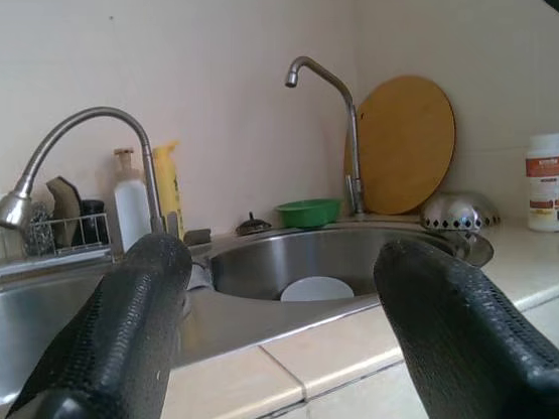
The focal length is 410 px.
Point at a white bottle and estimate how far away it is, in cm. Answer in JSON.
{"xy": [546, 181], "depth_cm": 56.3}
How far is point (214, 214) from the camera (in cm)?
86.6
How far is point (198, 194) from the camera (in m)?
0.849
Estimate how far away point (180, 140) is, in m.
0.828
